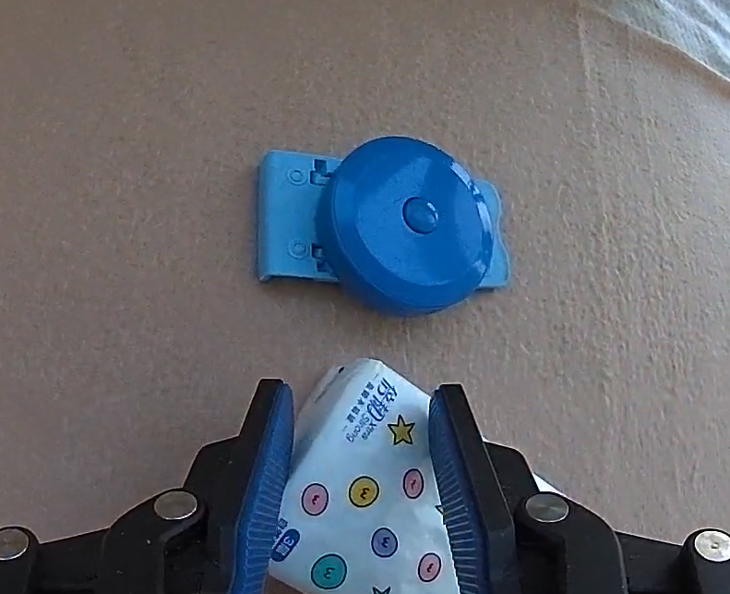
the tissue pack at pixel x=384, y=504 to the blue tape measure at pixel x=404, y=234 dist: 7 cm
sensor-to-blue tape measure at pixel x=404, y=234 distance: 15 cm
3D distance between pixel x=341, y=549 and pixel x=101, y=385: 7 cm
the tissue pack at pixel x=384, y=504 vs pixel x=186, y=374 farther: Pixel x=186, y=374
